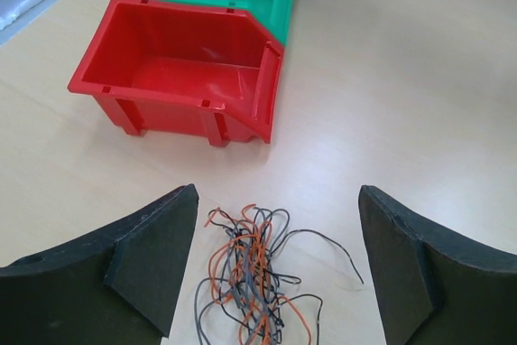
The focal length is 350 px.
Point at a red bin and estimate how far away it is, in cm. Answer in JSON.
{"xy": [165, 66], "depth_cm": 41.8}
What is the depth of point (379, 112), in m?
0.402
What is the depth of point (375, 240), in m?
0.126
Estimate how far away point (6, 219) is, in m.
0.330
